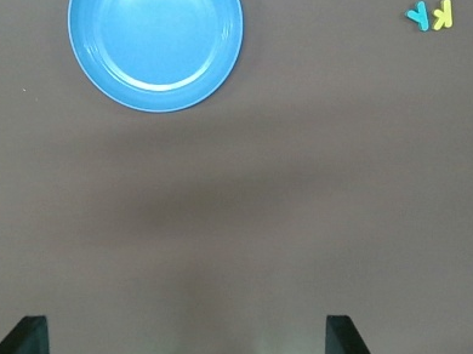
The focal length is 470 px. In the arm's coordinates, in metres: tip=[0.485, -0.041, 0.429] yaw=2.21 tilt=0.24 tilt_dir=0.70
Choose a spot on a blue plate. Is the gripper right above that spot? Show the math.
Blue plate: pixel (157, 28)
Going straight down, the gripper lands at: (203, 88)
Gap right in the picture ≈ -0.051 m
Gap up in the picture ≈ 0.072 m
Picture right, in the arm's axes = (cos(yaw), sin(yaw)) = (cos(2.21), sin(2.21)) = (-0.597, 0.803)
Picture up, in the arm's axes = (-sin(yaw), cos(yaw)) = (-0.803, -0.597)
Move = gap right × picture right + gap up × picture up = -0.051 × (-0.597, 0.803) + 0.072 × (-0.803, -0.597) = (-0.027, -0.084) m
Target = tip + move = (0.485, -0.041) + (-0.027, -0.084) = (0.458, -0.125) m
Length of the move = √((-0.027)² + (-0.084)²) = 0.088 m
Lined up (within 0.02 m)? 0.088 ≥ 0.02, so no
